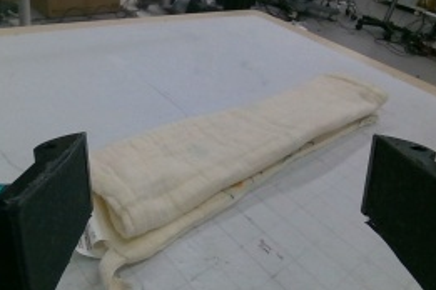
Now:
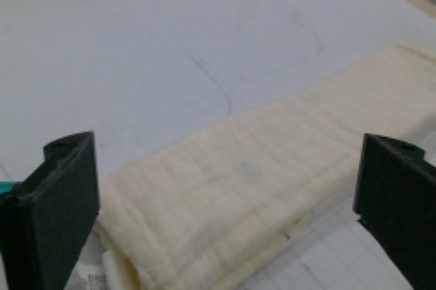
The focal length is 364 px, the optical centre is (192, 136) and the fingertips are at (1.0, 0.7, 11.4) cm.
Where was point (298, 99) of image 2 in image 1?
[240, 108]
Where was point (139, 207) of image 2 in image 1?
[110, 165]
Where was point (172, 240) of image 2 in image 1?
[134, 181]
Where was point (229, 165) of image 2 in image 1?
[182, 146]
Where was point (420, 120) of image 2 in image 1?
[338, 118]
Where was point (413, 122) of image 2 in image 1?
[332, 119]
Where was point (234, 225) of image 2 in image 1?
[185, 180]
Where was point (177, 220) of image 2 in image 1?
[138, 171]
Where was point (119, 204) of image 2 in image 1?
[95, 165]
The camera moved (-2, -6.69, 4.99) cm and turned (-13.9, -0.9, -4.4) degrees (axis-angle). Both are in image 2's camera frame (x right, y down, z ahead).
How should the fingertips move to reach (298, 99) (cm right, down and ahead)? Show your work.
Match in image 1: (240, 108)
Lens distortion: small
With the camera's turn undone = (240, 108) rotated by (13.9, 0.9, 4.4) degrees = (254, 20)
Parallax in y = 20 - 99 = -79 px
Pixels from centre = 20 - 136 = -116 px
Depth = (focal length · move down - pixels from centre · move ahead) / parallax = (364 · (-6.69) - (-116) · 4.99) / (-79) = (-2435.16 - (-578.84)) / (-79) = -1856.32 / (-79) = 23.5 cm
Right of the camera = (x - centre x) · depth / focal length = (298 - 192) · 23.5 / 364 = 6.8 cm
Down from the camera = (y - centre y) · depth / focal length = (99 - 136) · 23.5 / 364 = -2.4 cm
Offset = (right, down, depth) - fingertips = (6.8, -2.4, 23.5) - (1.0, 0.7, 11.4) = (5.8, -3.1, 12.1) cm
Between the fingers? no
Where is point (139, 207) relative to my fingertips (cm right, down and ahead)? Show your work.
Match in image 1: (110, 165)
Lens distortion: small
With the camera's turn undone = (110, 165) rotated by (13.9, 0.9, 4.4) degrees = (116, 70)
Parallax in y = 70 - 207 = -137 px
Pixels from centre = 70 - 136 = -66 px
Depth = (focal length · move down - pixels from centre · move ahead) / parallax = (364 · (-6.69) - (-66) · 4.99) / (-137) = (-2435.16 - (-329.34)) / (-137) = -2105.82 / (-137) = 15.4 cm
Right of the camera = (x - centre x) · depth / focal length = (139 - 192) · 15.4 / 364 = -2.2 cm
Down from the camera = (y - centre y) · depth / focal length = (207 - 136) · 15.4 / 364 = 3.0 cm
Offset = (right, down, depth) - fingertips = (-2.2, 3.0, 15.4) - (1.0, 0.7, 11.4) = (-3.2, 2.3, 4.0) cm
Between the fingers? no
